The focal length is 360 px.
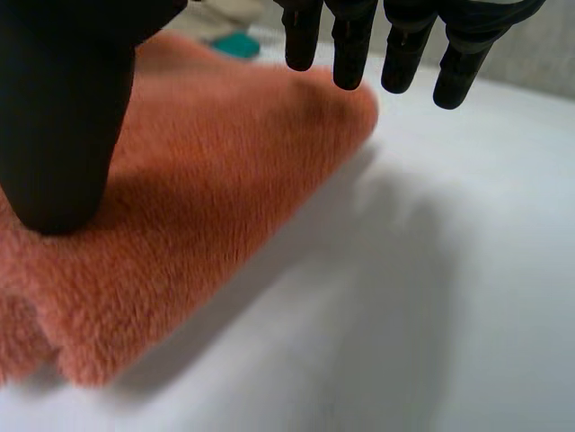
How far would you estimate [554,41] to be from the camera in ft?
1.473

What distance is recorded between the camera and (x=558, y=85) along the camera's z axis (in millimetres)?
462

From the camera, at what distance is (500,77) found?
0.502 m

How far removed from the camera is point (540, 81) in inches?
18.62

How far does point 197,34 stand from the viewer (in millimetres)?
423

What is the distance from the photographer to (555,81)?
18.22 inches

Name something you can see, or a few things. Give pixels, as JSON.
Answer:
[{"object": "towel", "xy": [207, 199]}]
